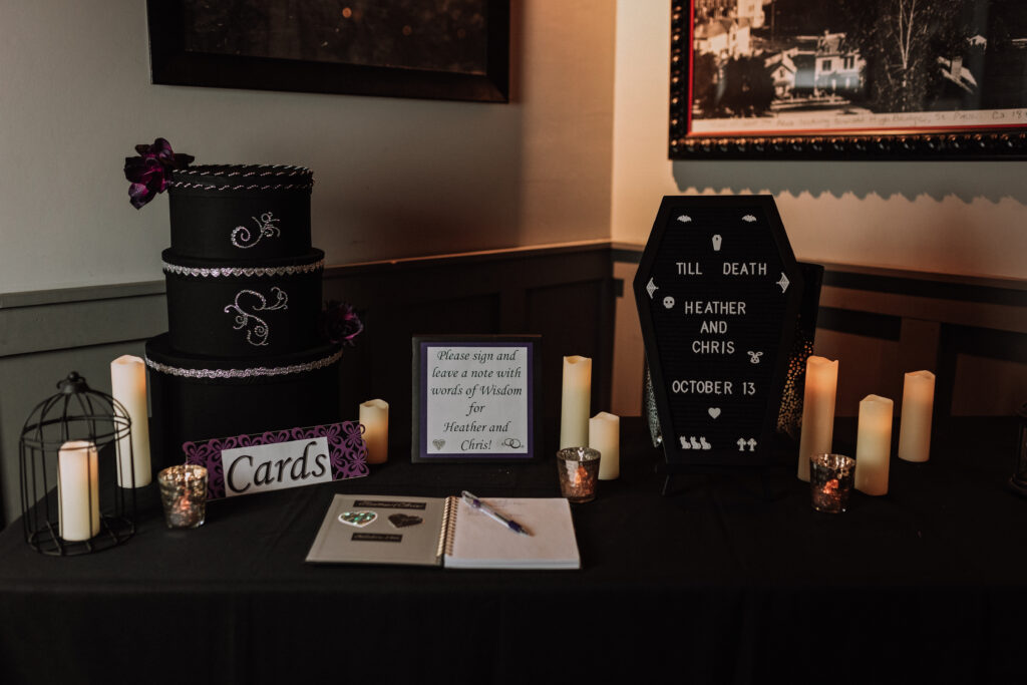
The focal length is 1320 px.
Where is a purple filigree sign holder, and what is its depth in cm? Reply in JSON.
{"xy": [281, 458], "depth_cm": 210.8}
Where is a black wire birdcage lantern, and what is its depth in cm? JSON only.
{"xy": [76, 471], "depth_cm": 187.5}
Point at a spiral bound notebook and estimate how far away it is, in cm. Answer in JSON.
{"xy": [445, 532], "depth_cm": 194.6}
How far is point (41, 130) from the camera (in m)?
2.49
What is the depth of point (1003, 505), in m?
2.08
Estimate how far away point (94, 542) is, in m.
1.90
